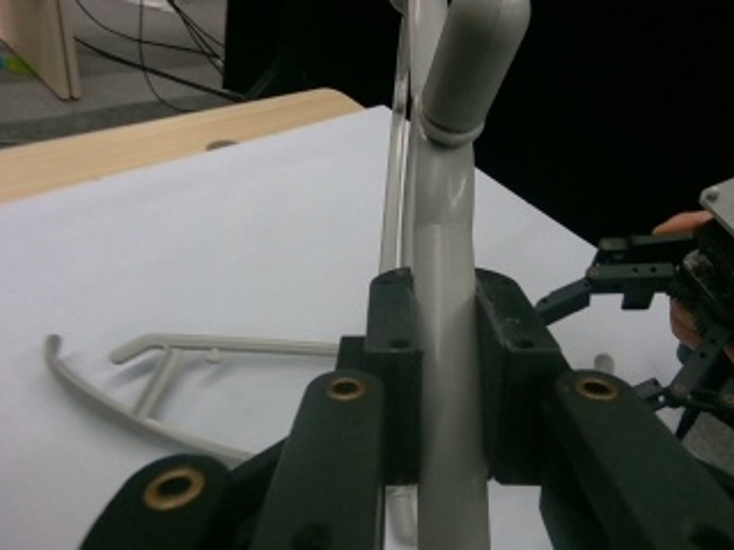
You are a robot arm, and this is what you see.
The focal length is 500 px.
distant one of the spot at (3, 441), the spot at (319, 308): spot at (319, 308)
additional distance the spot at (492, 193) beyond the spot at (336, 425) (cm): 54.2
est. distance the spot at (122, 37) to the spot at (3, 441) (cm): 214.0
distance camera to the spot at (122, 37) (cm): 200.2
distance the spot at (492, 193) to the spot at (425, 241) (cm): 52.6
